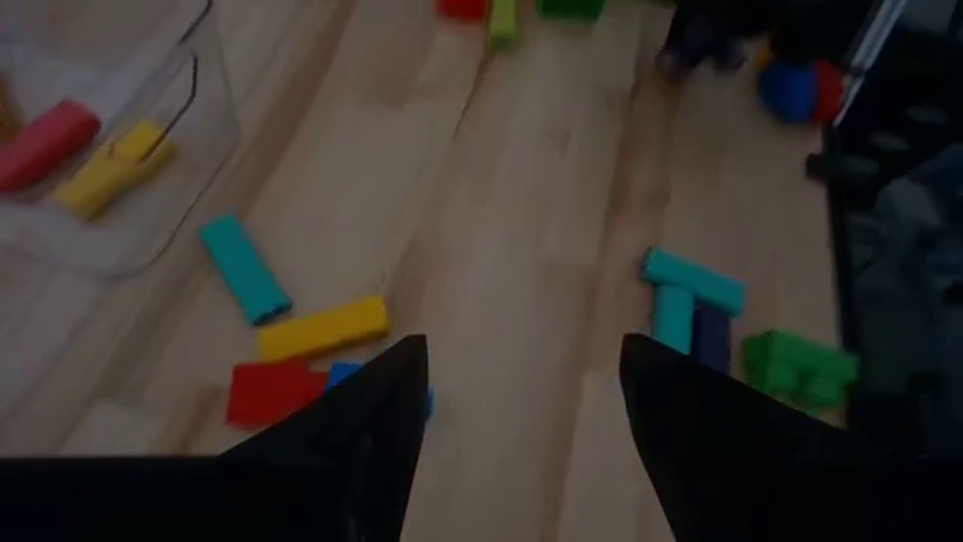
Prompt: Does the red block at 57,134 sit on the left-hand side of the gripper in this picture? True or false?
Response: True.

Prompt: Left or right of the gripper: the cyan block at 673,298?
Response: right

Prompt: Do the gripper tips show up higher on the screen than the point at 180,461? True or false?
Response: True.

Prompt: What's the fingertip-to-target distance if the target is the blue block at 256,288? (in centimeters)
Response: 24.2

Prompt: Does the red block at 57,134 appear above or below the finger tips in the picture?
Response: Above.

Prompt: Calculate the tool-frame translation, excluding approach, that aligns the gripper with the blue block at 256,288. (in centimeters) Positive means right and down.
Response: (-15.1, 5.4)

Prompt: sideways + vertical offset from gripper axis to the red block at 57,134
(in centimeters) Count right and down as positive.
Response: (-29.2, -3.4)

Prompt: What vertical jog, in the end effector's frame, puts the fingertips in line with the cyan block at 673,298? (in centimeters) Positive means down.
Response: 7.9

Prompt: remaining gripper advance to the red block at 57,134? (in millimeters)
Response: 232

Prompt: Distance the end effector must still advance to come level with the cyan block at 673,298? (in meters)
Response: 0.225

